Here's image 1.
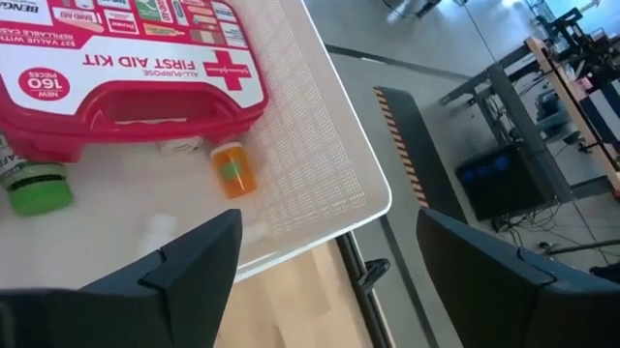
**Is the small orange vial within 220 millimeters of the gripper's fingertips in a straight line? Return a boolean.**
false

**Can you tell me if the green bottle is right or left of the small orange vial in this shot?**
left

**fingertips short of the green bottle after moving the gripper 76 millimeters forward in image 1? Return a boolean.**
true

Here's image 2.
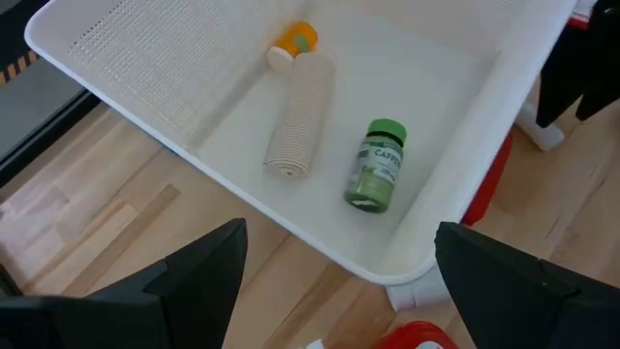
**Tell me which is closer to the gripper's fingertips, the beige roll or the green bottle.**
green bottle

